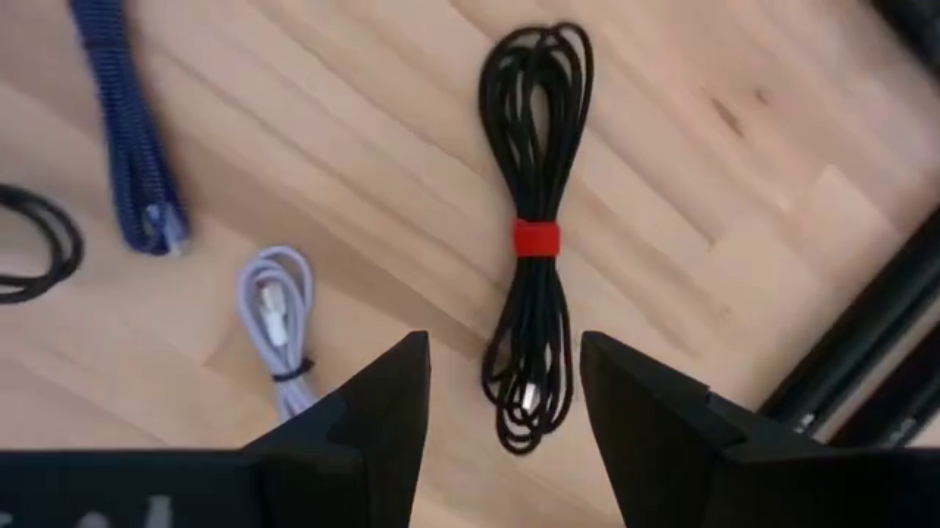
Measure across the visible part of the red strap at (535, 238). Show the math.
Real size ~ 2.1 cm
Edges: (514, 238), (558, 238)
Size in pixels = 558 - 514 = 44 px
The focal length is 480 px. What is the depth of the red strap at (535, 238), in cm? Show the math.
Depth = focal length * real size / size in pixels = 480 * 2.1 / 44 = 22.9 cm
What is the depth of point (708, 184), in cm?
24.5
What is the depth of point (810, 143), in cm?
24.7
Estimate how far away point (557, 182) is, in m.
0.22
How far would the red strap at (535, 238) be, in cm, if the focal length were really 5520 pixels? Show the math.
Depth = focal length * real size / size in pixels = 5520 * 2.1 / 44 = 263.5 cm
